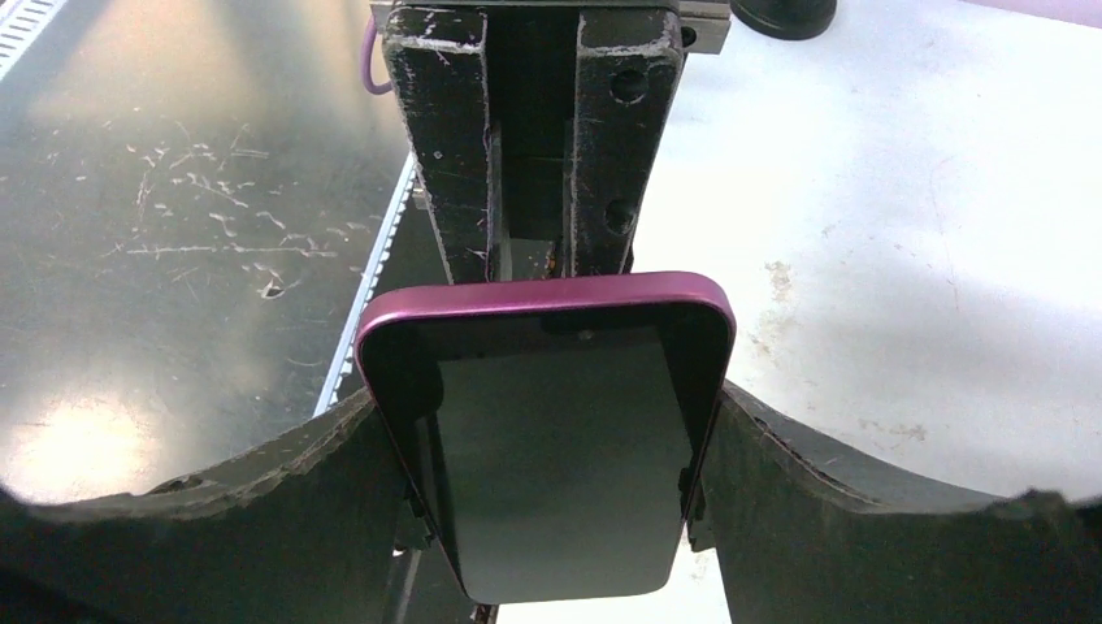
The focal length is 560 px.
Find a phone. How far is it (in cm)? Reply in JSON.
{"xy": [545, 382], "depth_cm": 10.7}
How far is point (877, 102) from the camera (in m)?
0.526
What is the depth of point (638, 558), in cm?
15.0
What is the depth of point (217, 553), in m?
0.062
